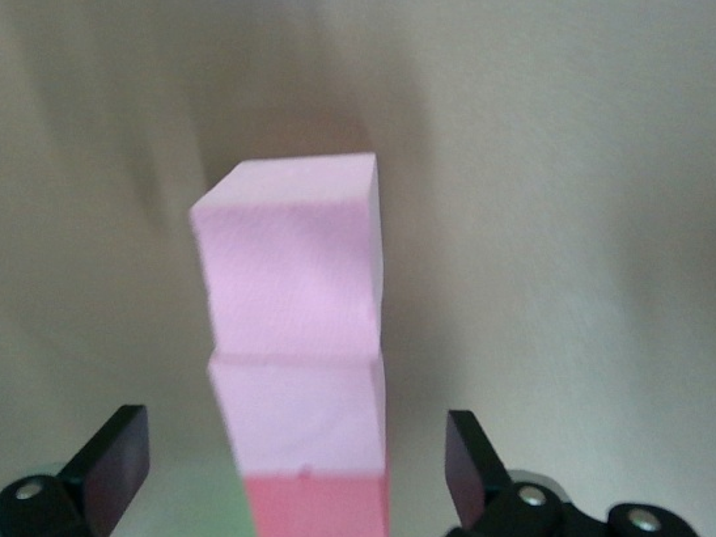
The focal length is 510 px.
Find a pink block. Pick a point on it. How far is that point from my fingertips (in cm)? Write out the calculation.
Where the fingertips would meet: at (298, 435), depth ≈ 16.4 cm
Pink block: at (313, 514), depth ≈ 21.5 cm
Forward = object depth - fingertip depth = 21.5 - 16.4 = 5.1 cm
Right of the fingertips ≈ 0.3 cm
Down from the fingertips ≈ 5.3 cm
Straight-line distance = √(forward² + right² + down²) = √(5.1² + 0.3² + 5.3²) = 7.4 cm
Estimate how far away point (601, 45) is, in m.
0.18
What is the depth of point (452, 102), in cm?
19.5
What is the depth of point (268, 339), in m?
0.18
